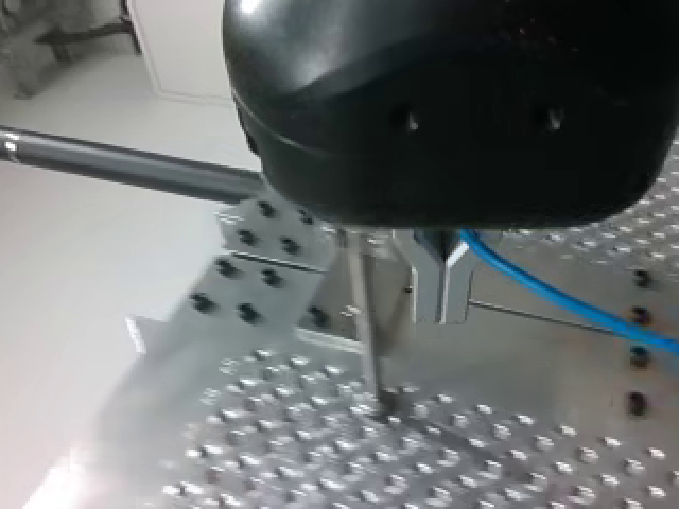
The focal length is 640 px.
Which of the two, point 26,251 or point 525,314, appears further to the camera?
point 26,251

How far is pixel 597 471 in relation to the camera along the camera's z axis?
0.934ft

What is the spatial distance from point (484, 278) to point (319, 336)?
0.106 m

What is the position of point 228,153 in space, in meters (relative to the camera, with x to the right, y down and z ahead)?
(-0.290, -0.264, 1.728)

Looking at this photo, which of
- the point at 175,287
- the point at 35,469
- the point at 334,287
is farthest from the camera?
the point at 175,287

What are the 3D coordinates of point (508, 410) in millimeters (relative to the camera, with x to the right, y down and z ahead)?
(83, 77, 313)

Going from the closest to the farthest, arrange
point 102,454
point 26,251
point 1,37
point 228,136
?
1. point 102,454
2. point 26,251
3. point 228,136
4. point 1,37

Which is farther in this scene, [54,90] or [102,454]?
[54,90]

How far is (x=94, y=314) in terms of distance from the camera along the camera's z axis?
4.503 feet

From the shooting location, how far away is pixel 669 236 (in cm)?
39.5

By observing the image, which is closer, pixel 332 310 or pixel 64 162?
pixel 332 310

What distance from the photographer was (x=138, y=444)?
32.2 cm

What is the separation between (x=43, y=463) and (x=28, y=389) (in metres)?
0.172

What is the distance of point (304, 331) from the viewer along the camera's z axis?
358 mm

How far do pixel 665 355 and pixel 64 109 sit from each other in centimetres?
194.1

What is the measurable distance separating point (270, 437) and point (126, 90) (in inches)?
74.34

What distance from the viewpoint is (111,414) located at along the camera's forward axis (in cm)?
33.6

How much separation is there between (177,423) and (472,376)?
5.95 inches

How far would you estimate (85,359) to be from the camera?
1.292 meters

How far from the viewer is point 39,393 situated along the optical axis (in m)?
1.242

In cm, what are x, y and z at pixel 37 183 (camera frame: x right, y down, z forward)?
(-76.9, -18.1, 172.6)

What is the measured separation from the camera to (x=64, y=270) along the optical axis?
1.478 metres

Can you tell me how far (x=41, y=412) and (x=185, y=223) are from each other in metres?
0.528
